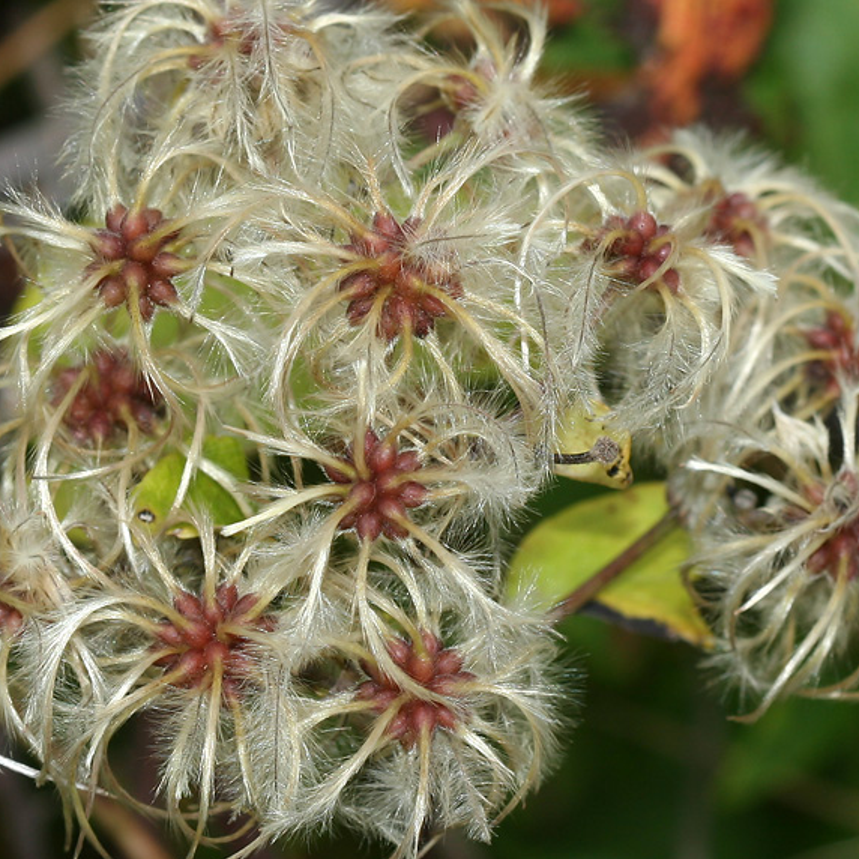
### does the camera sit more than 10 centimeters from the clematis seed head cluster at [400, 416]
Yes.

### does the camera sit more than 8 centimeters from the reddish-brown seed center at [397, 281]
Yes.

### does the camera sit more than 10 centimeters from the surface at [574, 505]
Yes.

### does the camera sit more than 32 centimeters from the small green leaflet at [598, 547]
No.

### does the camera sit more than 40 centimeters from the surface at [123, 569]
No.

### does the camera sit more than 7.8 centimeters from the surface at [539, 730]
Yes.

